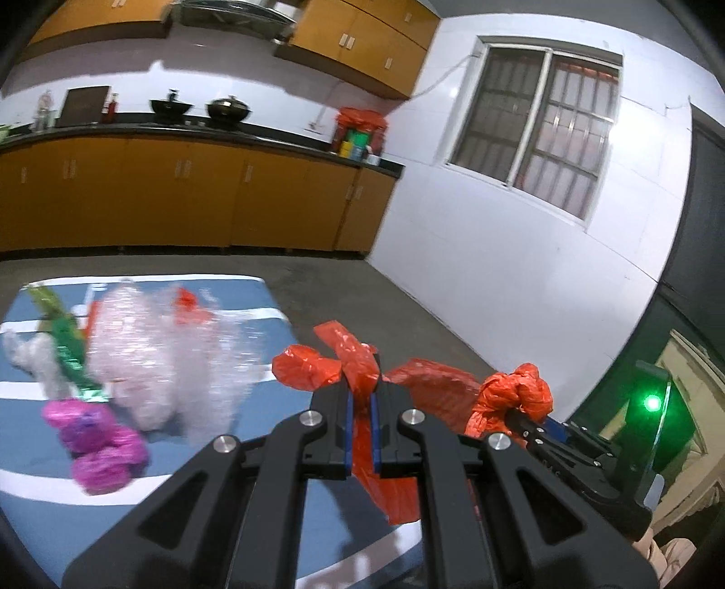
(1) How far away from the viewer does the surface at [360, 276] sit? In cm, please. Roughly is fine. Say it as you would aloud.
Solution: Two hundred five centimetres.
(2) How much extra depth does the surface at [263, 311] have over the surface at [441, 443]? In cm, please. Roughly is fine. Say it as you would aloud.
Solution: Forty centimetres.
(3) Please tell me the depth of the surface at [378, 161] as seen from the camera. In cm, please. Roughly is fine. Say it as you would aloud.
Solution: Two hundred seven centimetres.
(4) Compute the depth of the surface at [313, 247] in camera coordinates. In cm, please. Roughly is fine. Say it as you would aloud.
Solution: Two hundred two centimetres.
